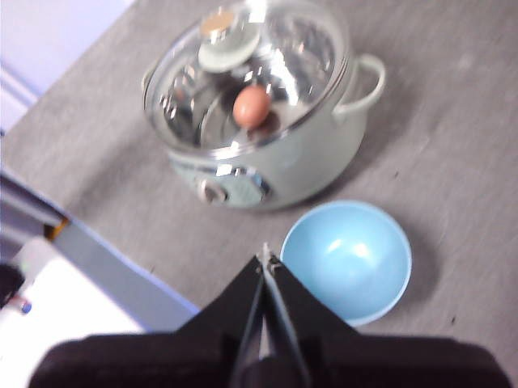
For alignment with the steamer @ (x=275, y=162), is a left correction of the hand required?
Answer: nope
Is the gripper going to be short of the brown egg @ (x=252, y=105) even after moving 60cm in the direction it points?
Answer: nope
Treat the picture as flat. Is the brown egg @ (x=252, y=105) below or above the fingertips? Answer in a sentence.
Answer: The brown egg @ (x=252, y=105) appears above the fingertips in the picture.
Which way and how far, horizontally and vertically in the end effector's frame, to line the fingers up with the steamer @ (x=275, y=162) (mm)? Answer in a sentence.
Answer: The alignment correction needed for the steamer @ (x=275, y=162) in the tool frame is 10mm right and 28mm down.
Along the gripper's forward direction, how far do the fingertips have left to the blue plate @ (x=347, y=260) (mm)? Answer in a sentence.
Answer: Ignoring sideways offset, the blue plate @ (x=347, y=260) is ahead of the fingertips along the gripper's axis by 217mm.
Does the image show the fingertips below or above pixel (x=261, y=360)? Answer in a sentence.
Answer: The fingertips appear above pixel (x=261, y=360) in the image.
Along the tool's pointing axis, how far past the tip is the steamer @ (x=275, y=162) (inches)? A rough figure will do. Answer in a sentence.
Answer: Along where the gripper points, the separation between its tips and the steamer @ (x=275, y=162) is 9in.
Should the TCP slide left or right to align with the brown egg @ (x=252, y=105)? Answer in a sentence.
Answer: In the photo, the brown egg @ (x=252, y=105) is found to the left of the gripper.
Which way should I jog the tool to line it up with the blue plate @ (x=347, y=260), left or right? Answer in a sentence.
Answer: To line up with the blue plate @ (x=347, y=260), the gripper must shift right.
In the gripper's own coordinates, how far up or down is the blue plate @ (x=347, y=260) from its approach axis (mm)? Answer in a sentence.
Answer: The up/down move of the end effector in its own frame that lines it up with the blue plate @ (x=347, y=260) is 134mm down.
